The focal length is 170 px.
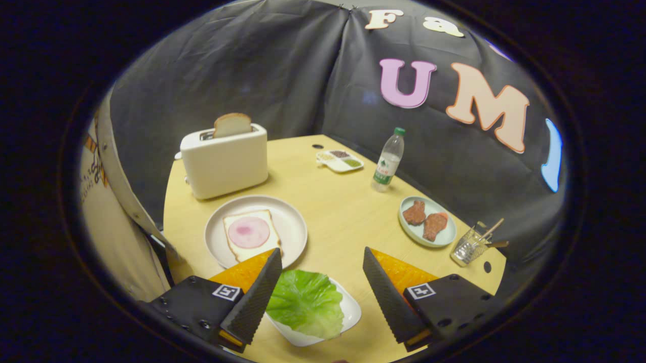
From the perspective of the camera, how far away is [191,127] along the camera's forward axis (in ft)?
2.139

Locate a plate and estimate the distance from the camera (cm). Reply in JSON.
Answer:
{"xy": [292, 222], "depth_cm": 33.4}

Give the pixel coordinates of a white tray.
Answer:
(353, 312)

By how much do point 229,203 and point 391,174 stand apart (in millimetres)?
443

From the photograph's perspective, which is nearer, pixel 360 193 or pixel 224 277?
pixel 224 277

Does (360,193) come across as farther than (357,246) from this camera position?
Yes

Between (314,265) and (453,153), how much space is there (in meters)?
0.639

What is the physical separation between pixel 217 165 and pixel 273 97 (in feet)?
2.365

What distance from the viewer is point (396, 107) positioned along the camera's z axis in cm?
63.1

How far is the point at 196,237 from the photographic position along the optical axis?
0.257 meters

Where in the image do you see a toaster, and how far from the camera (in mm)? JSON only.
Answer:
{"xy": [224, 161], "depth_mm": 329}

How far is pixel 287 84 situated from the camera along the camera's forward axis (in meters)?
0.802

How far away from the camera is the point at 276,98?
83.4 cm

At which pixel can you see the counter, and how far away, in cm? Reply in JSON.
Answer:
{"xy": [338, 211], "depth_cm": 41.3}

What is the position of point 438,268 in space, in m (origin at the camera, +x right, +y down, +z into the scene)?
(0.272, 0.234, 0.269)

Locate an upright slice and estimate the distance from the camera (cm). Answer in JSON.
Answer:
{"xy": [232, 124], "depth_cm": 31.2}

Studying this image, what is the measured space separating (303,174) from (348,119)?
0.541m

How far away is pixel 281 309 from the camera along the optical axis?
0.547ft

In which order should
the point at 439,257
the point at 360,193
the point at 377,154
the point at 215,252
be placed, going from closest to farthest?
1. the point at 215,252
2. the point at 439,257
3. the point at 360,193
4. the point at 377,154

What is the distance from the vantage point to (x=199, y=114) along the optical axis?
638mm

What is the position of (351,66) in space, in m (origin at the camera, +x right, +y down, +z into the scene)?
(0.153, -0.750, 0.712)

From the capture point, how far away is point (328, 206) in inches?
16.65

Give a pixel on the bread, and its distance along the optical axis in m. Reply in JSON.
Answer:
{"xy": [251, 234], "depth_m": 0.274}
